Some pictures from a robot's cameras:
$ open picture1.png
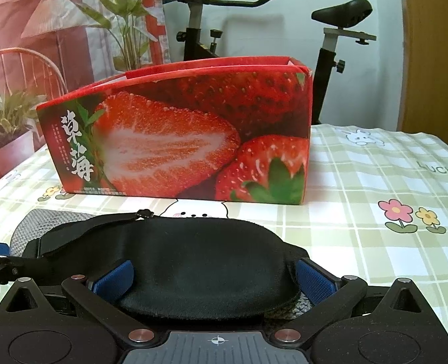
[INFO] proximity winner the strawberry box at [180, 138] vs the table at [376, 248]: the table
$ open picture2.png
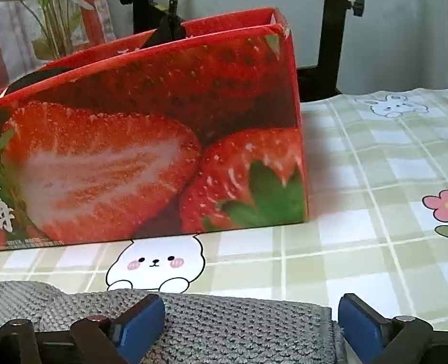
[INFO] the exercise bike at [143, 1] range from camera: 1003mm
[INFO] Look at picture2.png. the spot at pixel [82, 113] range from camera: 209mm
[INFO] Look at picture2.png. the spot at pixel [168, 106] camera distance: 202mm
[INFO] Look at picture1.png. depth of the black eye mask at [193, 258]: 134mm
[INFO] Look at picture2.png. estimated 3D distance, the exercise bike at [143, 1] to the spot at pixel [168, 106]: 982mm
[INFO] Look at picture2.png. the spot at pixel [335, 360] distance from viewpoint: 117mm
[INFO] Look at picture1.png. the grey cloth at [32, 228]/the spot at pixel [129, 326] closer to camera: the spot at pixel [129, 326]
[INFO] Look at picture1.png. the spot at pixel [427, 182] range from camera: 242mm
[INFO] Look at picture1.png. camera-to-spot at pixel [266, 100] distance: 187mm
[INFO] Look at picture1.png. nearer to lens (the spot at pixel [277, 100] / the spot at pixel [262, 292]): the spot at pixel [262, 292]
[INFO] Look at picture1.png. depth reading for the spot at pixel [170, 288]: 117mm
